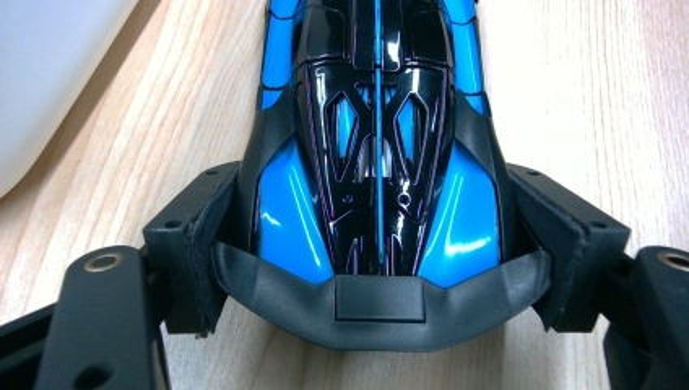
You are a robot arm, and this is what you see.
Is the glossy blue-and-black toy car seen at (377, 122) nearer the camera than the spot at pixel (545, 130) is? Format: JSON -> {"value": true}
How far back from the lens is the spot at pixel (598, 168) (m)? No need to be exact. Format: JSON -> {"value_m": 0.11}
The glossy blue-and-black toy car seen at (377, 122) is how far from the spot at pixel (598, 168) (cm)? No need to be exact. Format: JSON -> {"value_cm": 8}
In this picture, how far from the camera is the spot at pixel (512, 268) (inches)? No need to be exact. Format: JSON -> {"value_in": 3}
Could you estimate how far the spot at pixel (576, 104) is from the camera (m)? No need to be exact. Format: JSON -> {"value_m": 0.12}
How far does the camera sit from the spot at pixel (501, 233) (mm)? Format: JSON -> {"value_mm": 77}
